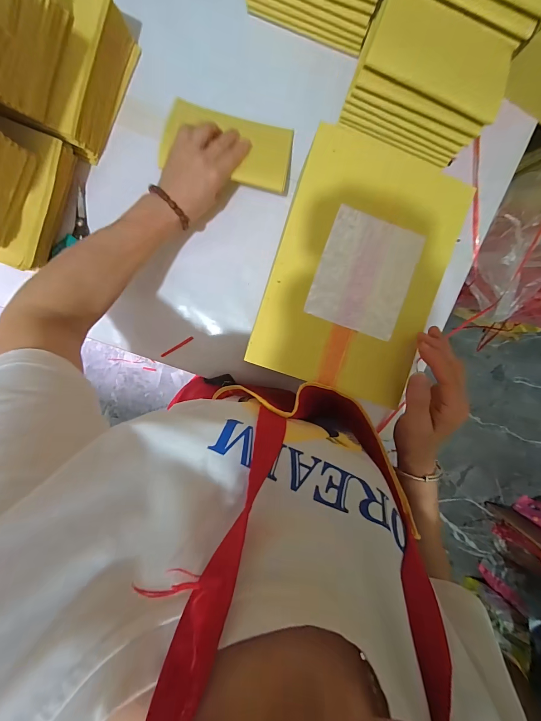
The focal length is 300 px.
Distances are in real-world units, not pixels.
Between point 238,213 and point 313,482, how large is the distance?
395 millimetres

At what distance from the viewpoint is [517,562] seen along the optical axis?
152.0 cm

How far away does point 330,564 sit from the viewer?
17.4 centimetres

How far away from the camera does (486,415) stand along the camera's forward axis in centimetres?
160.0

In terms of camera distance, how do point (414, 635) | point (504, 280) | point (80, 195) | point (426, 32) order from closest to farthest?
1. point (414, 635)
2. point (426, 32)
3. point (80, 195)
4. point (504, 280)

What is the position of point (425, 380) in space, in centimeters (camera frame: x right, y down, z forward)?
(13.6, 1.8, 26.0)

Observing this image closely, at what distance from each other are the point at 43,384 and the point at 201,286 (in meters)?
0.30

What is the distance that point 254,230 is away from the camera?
459mm

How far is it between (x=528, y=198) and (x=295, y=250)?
479 mm

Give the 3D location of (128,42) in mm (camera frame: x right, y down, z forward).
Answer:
(-184, -413, 385)

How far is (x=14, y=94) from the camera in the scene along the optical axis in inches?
12.00

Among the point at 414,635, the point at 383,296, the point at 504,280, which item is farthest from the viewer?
the point at 504,280

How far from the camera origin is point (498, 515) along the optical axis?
1597 millimetres

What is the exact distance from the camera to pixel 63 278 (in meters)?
0.28

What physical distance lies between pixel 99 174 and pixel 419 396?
0.51 meters

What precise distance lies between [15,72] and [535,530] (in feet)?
7.55

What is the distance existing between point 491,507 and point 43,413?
2108mm

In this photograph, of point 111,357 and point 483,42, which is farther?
point 111,357

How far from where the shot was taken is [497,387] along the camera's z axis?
60.55 inches

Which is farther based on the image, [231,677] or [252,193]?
[252,193]

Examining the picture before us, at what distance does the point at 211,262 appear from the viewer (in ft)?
1.52

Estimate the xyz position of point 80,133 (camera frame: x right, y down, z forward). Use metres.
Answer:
(-0.235, -0.281, 0.368)

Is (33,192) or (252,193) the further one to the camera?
(252,193)
